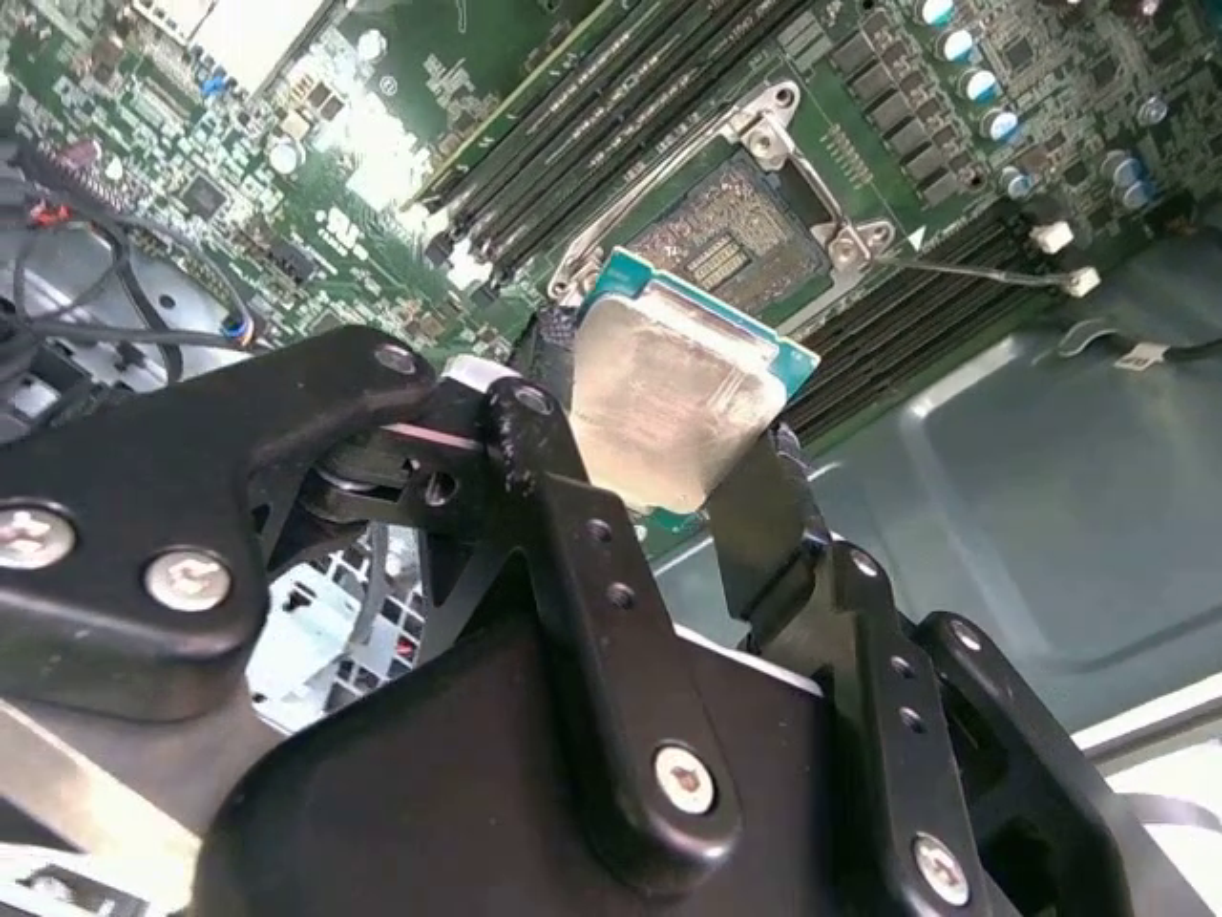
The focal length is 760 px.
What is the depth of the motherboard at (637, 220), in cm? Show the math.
Real span ~ 34.1 cm
Edge pixels: (159, 220), (1190, 220)
Span in the image = 1190 - 159 = 1031 px
Distance from the camera = focal length * real span / span in the image = 760 * 34.1 / 1031 = 25.1 cm
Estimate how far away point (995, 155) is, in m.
0.24
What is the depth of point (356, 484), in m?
0.10
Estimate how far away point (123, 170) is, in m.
0.24
